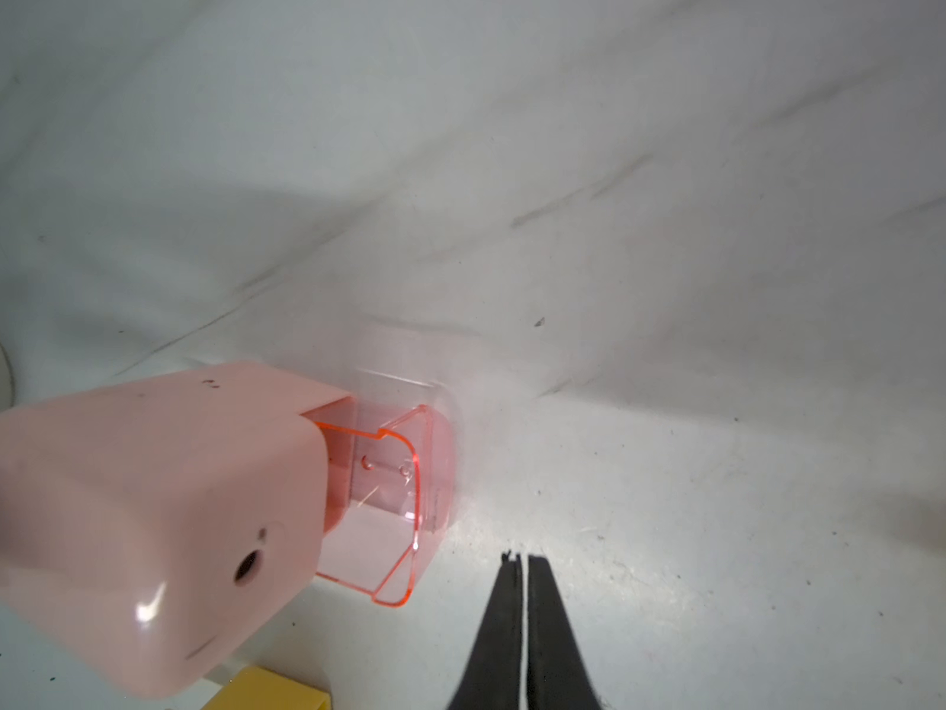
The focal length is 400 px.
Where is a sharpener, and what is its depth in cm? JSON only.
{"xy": [143, 508], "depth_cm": 8.7}
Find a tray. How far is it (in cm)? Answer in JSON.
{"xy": [389, 491], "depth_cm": 16.0}
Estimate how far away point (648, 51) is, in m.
0.114
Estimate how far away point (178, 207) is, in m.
0.167
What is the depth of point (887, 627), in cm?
12.0
